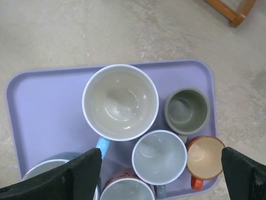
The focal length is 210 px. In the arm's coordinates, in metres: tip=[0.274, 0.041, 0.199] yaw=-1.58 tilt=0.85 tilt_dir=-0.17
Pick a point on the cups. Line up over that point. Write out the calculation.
Cups: pixel (120, 102)
Spot straight below the gripper: (146, 137)
Offset right in the picture ~ -0.030 m
Offset up in the picture ~ 0.046 m
Picture right, in the arm's axes = (cos(yaw), sin(yaw)) = (cos(-1.58), sin(-1.58)) = (-0.009, -1.000)
Picture up, in the arm's axes = (-sin(yaw), cos(yaw)) = (1.000, -0.009)
Move = offset right * picture right + offset up * picture up = -0.030 * (-0.009, -1.000) + 0.046 * (1.000, -0.009) = (0.046, 0.030) m
New position = tip + move = (0.274, 0.041) + (0.046, 0.030) = (0.320, 0.071) m
Distance to move = sqrt(0.046**2 + 0.030**2) = 0.055 m
Lined up already (within 0.02 m)? 0.055 >= 0.02, so no
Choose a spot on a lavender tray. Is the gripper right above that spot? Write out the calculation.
Lavender tray: pixel (44, 105)
Spot straight below the gripper: (146, 137)
Offset right in the picture ~ -0.142 m
Offset up in the picture ~ 0.042 m
Picture right, in the arm's axes = (cos(yaw), sin(yaw)) = (cos(-1.58), sin(-1.58)) = (-0.009, -1.000)
Picture up, in the arm's axes = (-sin(yaw), cos(yaw)) = (1.000, -0.009)
Move = offset right * picture right + offset up * picture up = -0.142 * (-0.009, -1.000) + 0.042 * (1.000, -0.009) = (0.043, 0.142) m
New position = tip + move = (0.274, 0.041) + (0.043, 0.142) = (0.317, 0.183) m
Distance to move = sqrt(0.043**2 + 0.142**2) = 0.148 m
Lined up (within 0.02 m)? 0.148 >= 0.02, so no
